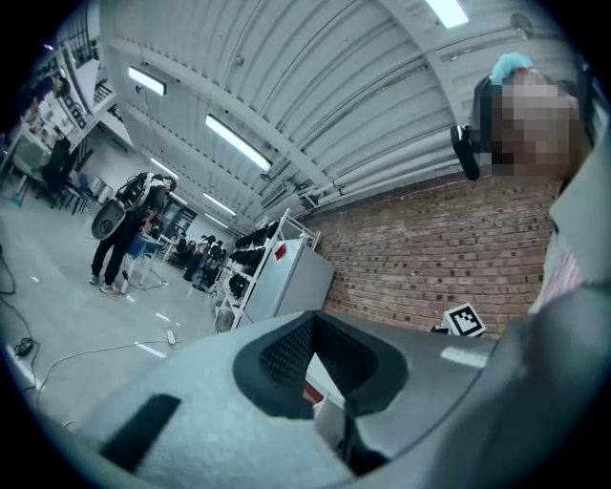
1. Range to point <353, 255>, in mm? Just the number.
1543
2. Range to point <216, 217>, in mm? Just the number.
4388
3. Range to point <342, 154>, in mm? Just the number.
1822
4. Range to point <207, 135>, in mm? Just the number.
2092
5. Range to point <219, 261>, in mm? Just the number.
4485
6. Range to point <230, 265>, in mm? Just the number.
2829
